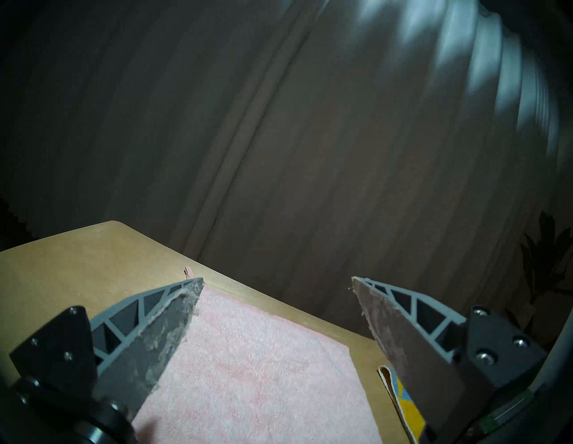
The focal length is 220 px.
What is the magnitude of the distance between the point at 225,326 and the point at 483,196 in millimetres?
1337

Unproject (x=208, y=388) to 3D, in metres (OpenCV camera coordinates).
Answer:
(-0.082, 0.185, 0.216)

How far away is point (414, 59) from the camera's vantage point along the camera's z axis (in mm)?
925

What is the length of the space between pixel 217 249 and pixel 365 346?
775 millimetres

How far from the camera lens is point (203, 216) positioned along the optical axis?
3.275 feet

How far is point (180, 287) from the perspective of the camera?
9.5cm

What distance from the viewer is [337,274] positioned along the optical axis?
1043 millimetres

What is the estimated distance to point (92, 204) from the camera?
39.07 inches

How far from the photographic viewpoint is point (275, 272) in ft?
3.45

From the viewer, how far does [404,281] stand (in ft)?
3.39

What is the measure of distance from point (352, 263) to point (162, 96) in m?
1.20

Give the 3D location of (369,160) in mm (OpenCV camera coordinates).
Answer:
(398, -279, 977)

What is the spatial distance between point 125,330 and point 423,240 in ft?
3.93

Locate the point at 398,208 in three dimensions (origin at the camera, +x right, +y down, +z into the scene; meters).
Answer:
(0.546, -0.060, 0.994)

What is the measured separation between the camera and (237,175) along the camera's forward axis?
992 millimetres

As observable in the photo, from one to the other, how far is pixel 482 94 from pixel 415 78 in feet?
1.43

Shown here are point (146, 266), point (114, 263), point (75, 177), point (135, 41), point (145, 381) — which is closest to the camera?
point (145, 381)

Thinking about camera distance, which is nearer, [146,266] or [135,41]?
[146,266]

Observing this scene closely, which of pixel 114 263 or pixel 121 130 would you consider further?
pixel 121 130

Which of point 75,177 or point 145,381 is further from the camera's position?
point 75,177

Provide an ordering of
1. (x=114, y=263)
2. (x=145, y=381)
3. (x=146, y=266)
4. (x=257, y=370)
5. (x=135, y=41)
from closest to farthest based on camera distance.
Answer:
(x=145, y=381) → (x=257, y=370) → (x=114, y=263) → (x=146, y=266) → (x=135, y=41)

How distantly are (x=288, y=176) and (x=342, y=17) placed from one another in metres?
0.85

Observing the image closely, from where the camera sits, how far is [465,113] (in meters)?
0.94
